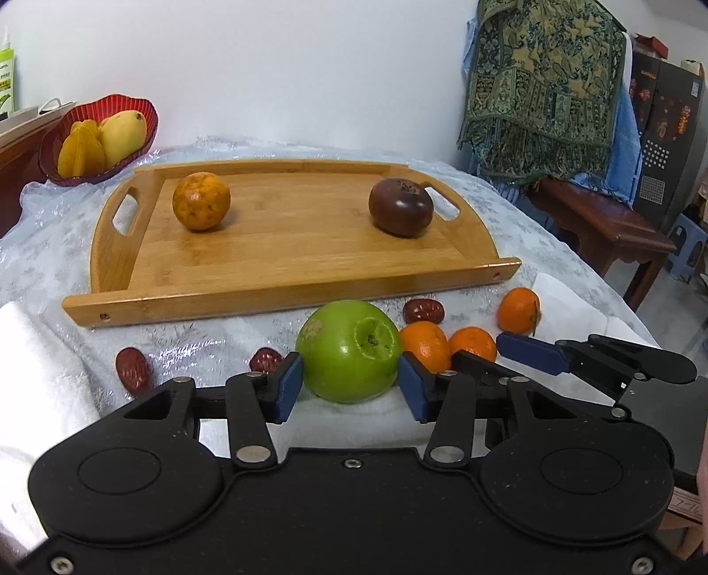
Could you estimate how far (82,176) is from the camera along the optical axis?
330 mm

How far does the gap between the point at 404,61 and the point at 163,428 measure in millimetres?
800

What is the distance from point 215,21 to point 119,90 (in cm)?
25.1

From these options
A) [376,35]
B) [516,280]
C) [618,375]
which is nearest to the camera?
[618,375]

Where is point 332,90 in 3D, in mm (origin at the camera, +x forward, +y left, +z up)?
(643, 43, 413)

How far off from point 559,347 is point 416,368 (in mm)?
115

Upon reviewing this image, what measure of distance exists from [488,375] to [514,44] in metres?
0.80

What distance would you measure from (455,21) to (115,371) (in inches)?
35.11

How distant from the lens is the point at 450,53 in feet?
2.10

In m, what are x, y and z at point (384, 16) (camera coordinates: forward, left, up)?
(0.555, -0.071, 0.577)

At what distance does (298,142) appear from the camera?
0.70 meters

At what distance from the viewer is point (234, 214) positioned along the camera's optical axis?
1.000 ft

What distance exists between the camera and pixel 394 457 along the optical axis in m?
0.06

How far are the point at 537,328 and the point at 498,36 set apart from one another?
74.9 centimetres

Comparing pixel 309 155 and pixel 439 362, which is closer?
pixel 439 362

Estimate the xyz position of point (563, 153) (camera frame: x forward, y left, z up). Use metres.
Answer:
(0.720, -0.578, 0.341)

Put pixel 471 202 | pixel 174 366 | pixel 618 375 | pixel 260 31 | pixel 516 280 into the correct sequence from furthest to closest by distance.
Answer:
pixel 260 31 → pixel 471 202 → pixel 516 280 → pixel 174 366 → pixel 618 375

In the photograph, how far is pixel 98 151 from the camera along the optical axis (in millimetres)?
330

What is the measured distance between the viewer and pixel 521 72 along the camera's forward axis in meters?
0.57

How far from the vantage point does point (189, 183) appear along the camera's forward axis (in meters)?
0.25

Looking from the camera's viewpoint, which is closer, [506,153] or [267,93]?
[267,93]

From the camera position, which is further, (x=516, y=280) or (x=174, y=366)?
(x=516, y=280)

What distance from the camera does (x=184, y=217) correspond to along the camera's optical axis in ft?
0.82
